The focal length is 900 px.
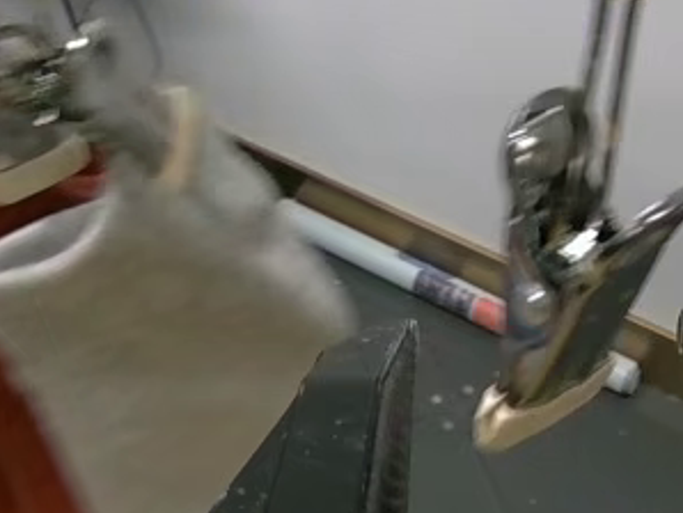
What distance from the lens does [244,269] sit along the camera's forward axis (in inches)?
8.23

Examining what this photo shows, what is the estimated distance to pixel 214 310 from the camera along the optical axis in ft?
0.70

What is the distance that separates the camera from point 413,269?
1.24m

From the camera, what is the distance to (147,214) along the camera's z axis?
19.3 centimetres

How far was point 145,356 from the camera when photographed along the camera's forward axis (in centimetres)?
21.7

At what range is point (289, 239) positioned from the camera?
0.22 meters

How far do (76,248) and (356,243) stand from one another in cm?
109.7

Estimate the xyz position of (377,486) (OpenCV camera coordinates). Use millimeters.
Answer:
(3, 18, 71)

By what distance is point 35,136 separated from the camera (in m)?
0.20

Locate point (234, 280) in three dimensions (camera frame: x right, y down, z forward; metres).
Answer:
(-0.024, 0.005, 0.210)

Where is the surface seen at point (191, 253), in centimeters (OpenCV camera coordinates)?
(-3.2, -0.1, 20.2)

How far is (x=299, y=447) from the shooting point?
0.07 meters

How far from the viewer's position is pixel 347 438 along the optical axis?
7.5 cm

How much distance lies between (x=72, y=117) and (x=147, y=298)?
0.147ft
